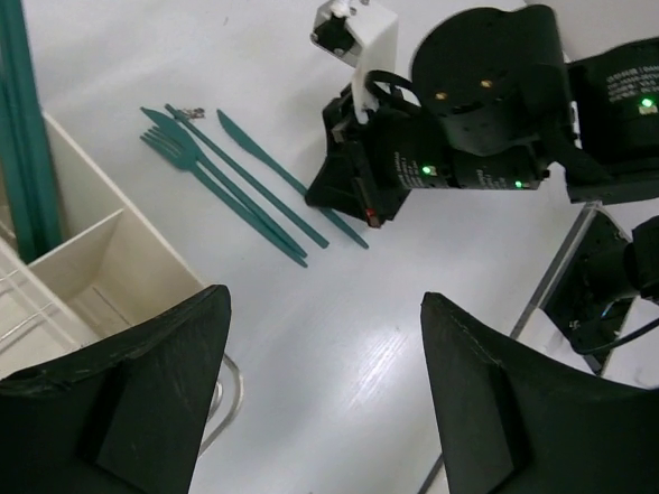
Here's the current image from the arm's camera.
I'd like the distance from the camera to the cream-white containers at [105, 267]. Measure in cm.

23.0 cm.

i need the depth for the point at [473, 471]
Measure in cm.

8.7 cm.

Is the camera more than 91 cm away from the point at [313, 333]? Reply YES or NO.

NO.

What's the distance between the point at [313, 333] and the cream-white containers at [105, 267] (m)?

0.199 m.

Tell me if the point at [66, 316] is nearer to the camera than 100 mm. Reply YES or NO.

NO.

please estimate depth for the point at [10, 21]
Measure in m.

0.152 m.

